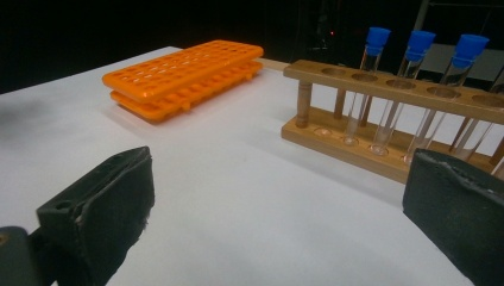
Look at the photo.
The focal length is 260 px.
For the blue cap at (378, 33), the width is 15 mm.
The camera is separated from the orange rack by 337 mm.
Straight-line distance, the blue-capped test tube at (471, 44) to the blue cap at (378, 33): 62 mm.
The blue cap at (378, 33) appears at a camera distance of 210 mm.
